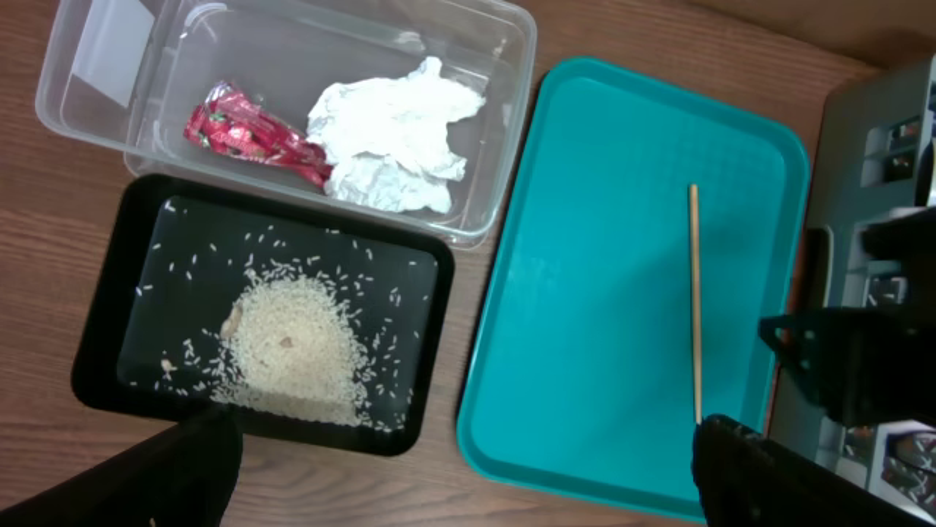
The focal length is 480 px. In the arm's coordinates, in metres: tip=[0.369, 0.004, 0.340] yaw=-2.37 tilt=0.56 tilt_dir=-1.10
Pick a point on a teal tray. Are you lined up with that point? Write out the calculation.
Teal tray: pixel (576, 422)
Where the gripper would land: (398, 331)
Offset right in the image ≈ 0.171 m
Offset up in the image ≈ -0.088 m
Image right, in the arm's axes = (cos(yaw), sin(yaw)) = (cos(-2.37), sin(-2.37)) = (-0.717, -0.697)
Image up, in the arm's axes = (-sin(yaw), cos(yaw)) = (0.697, -0.717)
Move = offset right · image right + offset up · image up = 0.171 · (-0.717, -0.697) + (-0.088) · (0.697, -0.717) = (-0.184, -0.056) m
Goal = tip + move = (0.369, 0.004) + (-0.184, -0.056) = (0.185, -0.052) m
Length of the move = √((-0.184)² + (-0.056)²) = 0.192 m
Lined up (within 0.02 m)? 0.192 ≥ 0.02, so no
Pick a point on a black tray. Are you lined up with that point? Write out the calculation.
Black tray: pixel (141, 322)
Where the gripper would land: (398, 331)
Offset right in the image ≈ -0.218 m
Offset up in the image ≈ 0.007 m
Image right, in the arm's axes = (cos(yaw), sin(yaw)) = (cos(-2.37), sin(-2.37)) = (-0.717, -0.697)
Image up, in the arm's axes = (-sin(yaw), cos(yaw)) = (0.697, -0.717)
Move = offset right · image right + offset up · image up = -0.218 · (-0.717, -0.697) + 0.007 · (0.697, -0.717) = (0.161, 0.147) m
Goal = tip + move = (0.369, 0.004) + (0.161, 0.147) = (0.530, 0.151) m
Length of the move = √(0.161² + 0.147²) = 0.218 m
Lined up (within 0.02 m)? 0.218 ≥ 0.02, so no
